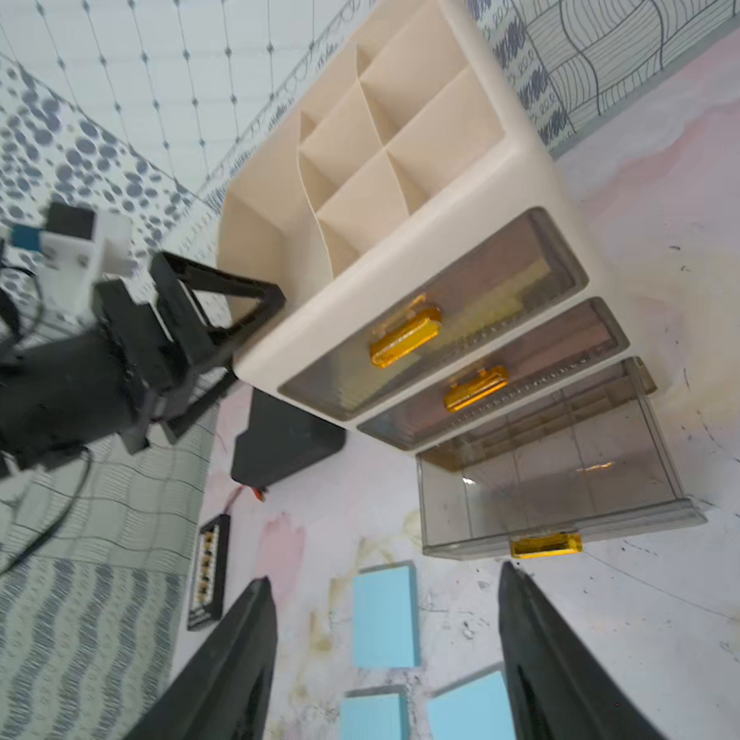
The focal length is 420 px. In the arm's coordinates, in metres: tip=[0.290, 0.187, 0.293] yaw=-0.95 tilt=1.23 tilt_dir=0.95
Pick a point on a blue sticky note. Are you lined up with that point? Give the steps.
Blue sticky note: pixel (386, 589)
Spot straight below the gripper: (682, 662)
Offset right in the image ≈ -0.235 m
Offset up in the image ≈ 0.061 m
Image right, in the arm's axes = (cos(yaw), sin(yaw)) = (cos(-0.95), sin(-0.95)) = (0.582, -0.813)
Image up, in the arm's axes = (-sin(yaw), cos(yaw)) = (0.813, 0.582)
Move = offset right * image right + offset up * image up = -0.235 * (0.582, -0.813) + 0.061 * (0.813, 0.582) = (-0.087, 0.227) m
Goal = tip + move = (0.290, 0.187) + (-0.087, 0.227) = (0.203, 0.414) m
Length of the move = sqrt((-0.087)^2 + 0.227^2) = 0.243 m
Lined up (within 0.02 m)? 0.243 >= 0.02, so no
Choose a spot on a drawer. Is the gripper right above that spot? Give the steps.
Drawer: pixel (518, 273)
Spot straight below the gripper: (682, 662)
Offset right in the image ≈ 0.024 m, after correcting for the viewing angle (in raw pixels, the point is left of the landing spot)
Offset up in the image ≈ 0.145 m
Image right, in the arm's axes = (cos(yaw), sin(yaw)) = (cos(-0.95), sin(-0.95)) = (0.582, -0.813)
Image up, in the arm's axes = (-sin(yaw), cos(yaw)) = (0.813, 0.582)
Move = offset right * image right + offset up * image up = 0.024 * (0.582, -0.813) + 0.145 * (0.813, 0.582) = (0.132, 0.065) m
Goal = tip + move = (0.290, 0.187) + (0.132, 0.065) = (0.422, 0.252) m
Length of the move = sqrt(0.132^2 + 0.065^2) = 0.147 m
Lined up (within 0.02 m)? 0.147 >= 0.02, so no
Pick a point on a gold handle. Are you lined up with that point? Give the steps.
Gold handle: pixel (464, 394)
Spot straight below the gripper: (682, 662)
Offset right in the image ≈ -0.050 m
Offset up in the image ≈ 0.139 m
Image right, in the arm's axes = (cos(yaw), sin(yaw)) = (cos(-0.95), sin(-0.95)) = (0.582, -0.813)
Image up, in the arm's axes = (-sin(yaw), cos(yaw)) = (0.813, 0.582)
Move = offset right * image right + offset up * image up = -0.050 * (0.582, -0.813) + 0.139 * (0.813, 0.582) = (0.084, 0.122) m
Goal = tip + move = (0.290, 0.187) + (0.084, 0.122) = (0.374, 0.309) m
Length of the move = sqrt(0.084^2 + 0.122^2) = 0.148 m
Lined up (within 0.02 m)? 0.148 >= 0.02, so no
